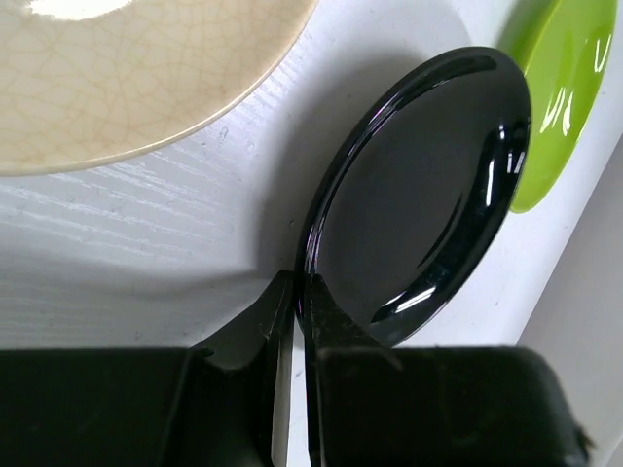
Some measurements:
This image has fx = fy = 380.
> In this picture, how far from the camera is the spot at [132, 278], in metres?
The depth is 0.110 m.
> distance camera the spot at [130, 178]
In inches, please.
3.9 in.
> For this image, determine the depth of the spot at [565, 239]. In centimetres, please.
The camera is 49.0 cm from the spot at [565, 239].
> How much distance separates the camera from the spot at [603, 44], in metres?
The spot at [603, 44] sits about 0.264 m away.
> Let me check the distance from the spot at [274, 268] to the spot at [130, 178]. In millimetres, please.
It's about 65 mm.
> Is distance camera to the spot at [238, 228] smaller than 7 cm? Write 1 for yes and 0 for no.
0
